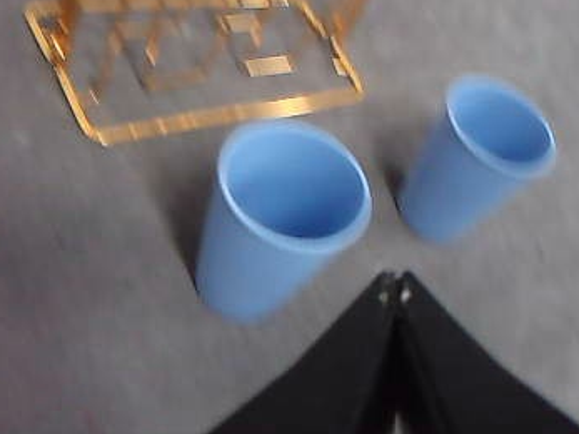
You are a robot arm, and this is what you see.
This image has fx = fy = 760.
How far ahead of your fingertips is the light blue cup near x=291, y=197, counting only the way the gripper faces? About 298mm
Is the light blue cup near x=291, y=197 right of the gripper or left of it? Left
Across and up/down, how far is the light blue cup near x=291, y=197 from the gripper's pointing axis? 62mm left / 116mm down
